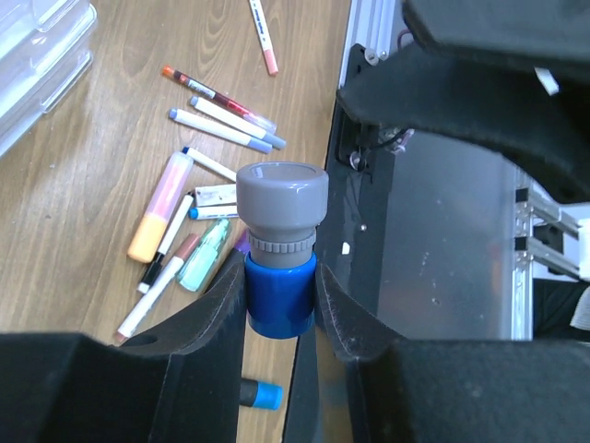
Q: How far is the surface at 535,101 from me, looking through this camera?
[A] 3.2 inches
[B] 5.6 inches
A: B
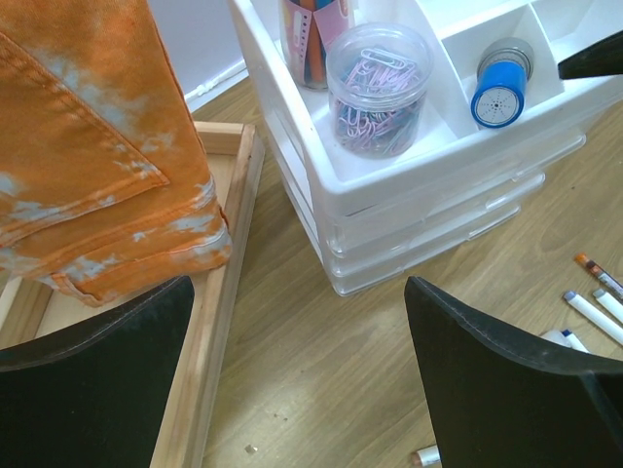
Q: How far is the surface at 58,353 from me, looking through this camera?
[A] 1.7 inches
[B] 5.6 inches
[C] 3.1 inches
A: C
